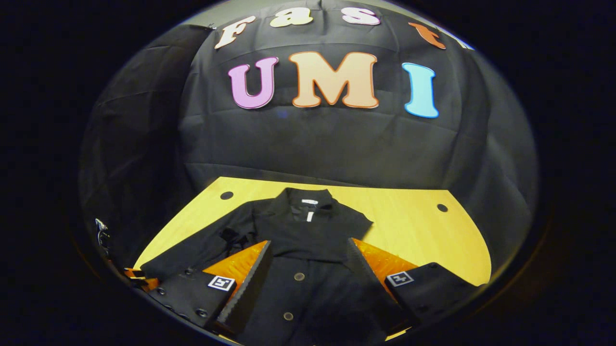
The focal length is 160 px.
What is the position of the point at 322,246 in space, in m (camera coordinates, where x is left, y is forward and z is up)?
(-0.038, 0.330, -0.148)

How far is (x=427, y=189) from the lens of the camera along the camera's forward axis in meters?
0.597

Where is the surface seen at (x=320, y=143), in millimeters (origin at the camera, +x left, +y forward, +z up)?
(-67, 670, 220)

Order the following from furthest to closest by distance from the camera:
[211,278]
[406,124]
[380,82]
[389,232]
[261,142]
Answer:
[261,142]
[406,124]
[380,82]
[389,232]
[211,278]

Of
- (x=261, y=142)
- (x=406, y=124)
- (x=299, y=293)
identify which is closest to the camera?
(x=299, y=293)

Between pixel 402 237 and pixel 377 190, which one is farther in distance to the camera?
pixel 377 190

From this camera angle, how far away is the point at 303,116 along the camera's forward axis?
2.041ft

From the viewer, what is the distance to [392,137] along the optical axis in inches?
22.15

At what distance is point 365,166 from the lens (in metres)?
0.658

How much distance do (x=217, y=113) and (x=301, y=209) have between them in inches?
27.35

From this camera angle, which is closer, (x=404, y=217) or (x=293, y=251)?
(x=293, y=251)

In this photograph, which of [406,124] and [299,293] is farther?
[406,124]

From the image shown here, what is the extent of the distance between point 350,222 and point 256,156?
57.9 centimetres

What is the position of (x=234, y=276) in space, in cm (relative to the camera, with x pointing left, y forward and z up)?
(4.6, 8.0, -6.5)

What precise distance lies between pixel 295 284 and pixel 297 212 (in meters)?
0.247

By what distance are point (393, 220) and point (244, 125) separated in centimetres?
76.4

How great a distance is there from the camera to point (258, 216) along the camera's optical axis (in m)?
0.430

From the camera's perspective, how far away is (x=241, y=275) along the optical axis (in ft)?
0.271

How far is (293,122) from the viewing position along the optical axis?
64.5 cm

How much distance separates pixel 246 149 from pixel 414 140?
0.788m

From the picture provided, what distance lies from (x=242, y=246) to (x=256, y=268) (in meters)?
0.281

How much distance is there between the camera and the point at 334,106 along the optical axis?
1.862ft

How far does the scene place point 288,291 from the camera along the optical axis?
0.233 meters
